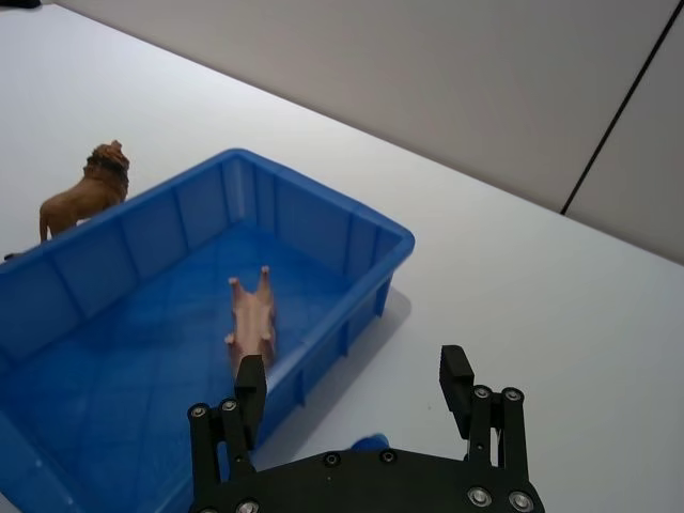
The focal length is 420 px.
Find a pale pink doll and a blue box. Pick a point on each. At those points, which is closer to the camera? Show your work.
Pale pink doll: pixel (253, 322), depth: about 27.5 cm
Blue box: pixel (151, 229), depth: about 30.9 cm
Depths: 27.5 < 30.9
Closer: pale pink doll
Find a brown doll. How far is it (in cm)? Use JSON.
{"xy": [87, 192], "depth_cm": 33.5}
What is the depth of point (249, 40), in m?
0.58
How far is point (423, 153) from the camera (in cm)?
52.3
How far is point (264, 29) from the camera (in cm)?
56.2
